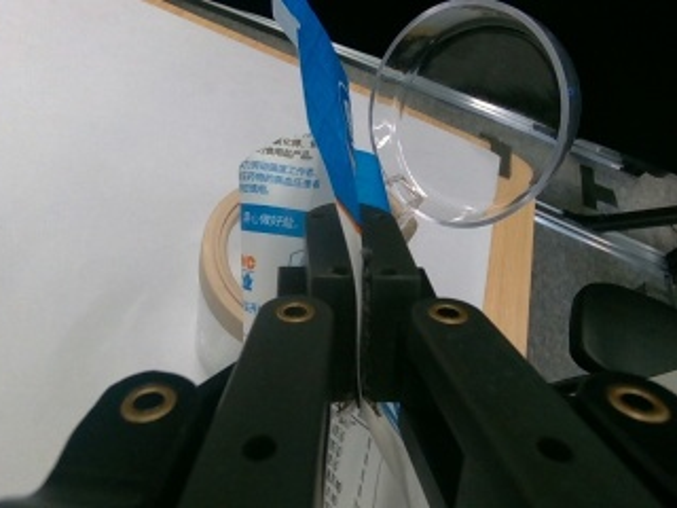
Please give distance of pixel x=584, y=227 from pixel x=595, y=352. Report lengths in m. It comes to 1.075 m.
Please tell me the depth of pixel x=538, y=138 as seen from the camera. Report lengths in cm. Roughly 16.2 cm.
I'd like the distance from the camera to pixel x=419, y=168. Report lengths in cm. Somewhere near 19.3 cm.
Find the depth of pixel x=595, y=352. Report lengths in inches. 14.5 in from the camera.
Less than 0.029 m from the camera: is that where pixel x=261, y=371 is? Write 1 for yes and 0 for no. 0
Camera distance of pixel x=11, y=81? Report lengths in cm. Roughly 30.3 cm from the viewpoint.
